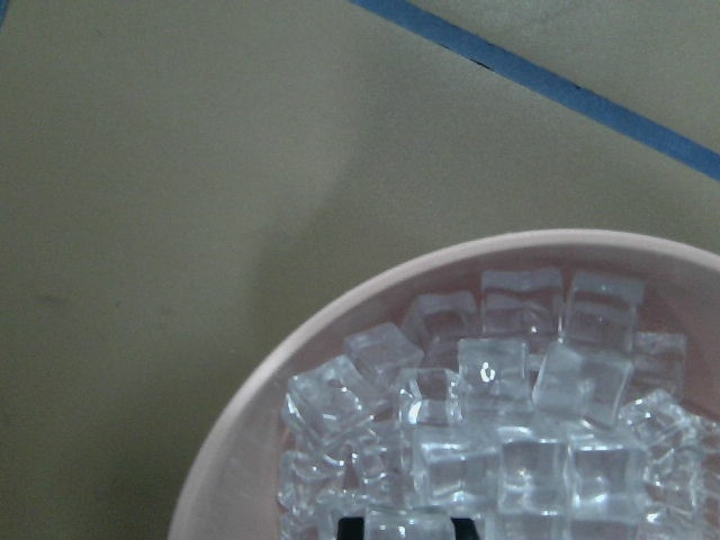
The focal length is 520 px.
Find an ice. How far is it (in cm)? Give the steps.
Location: (603, 303)
Endpoints: (566, 305), (637, 317)
Apparent size = √((637 - 566)² + (317 - 305)²) = 72 px
Actual size ≈ 2.2 cm
Distance = focal length × actual size / apparent size = 520 × 2.2 / 72 = 15.9 cm
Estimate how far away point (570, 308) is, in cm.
16.3
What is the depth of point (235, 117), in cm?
21.8
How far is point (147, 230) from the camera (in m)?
0.222
